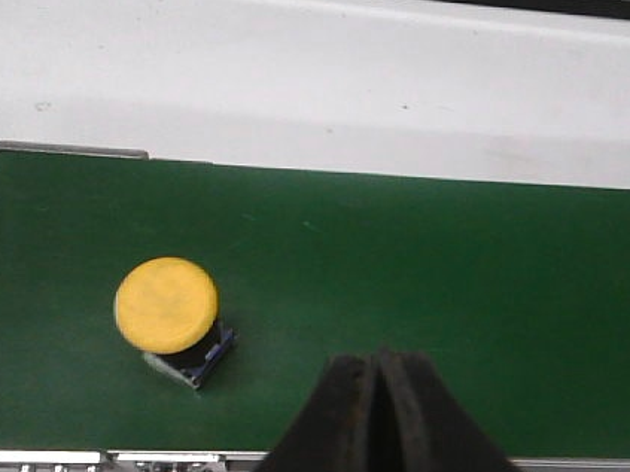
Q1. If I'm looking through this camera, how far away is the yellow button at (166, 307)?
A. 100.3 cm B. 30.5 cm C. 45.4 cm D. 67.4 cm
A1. B

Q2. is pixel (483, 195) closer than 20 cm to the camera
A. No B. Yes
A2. A

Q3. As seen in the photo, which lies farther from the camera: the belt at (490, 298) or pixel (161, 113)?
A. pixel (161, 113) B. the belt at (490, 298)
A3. A

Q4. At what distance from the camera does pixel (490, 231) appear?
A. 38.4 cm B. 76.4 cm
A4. A

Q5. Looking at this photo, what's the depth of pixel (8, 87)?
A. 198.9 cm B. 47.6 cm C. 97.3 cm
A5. B

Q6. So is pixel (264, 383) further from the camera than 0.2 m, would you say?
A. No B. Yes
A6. B

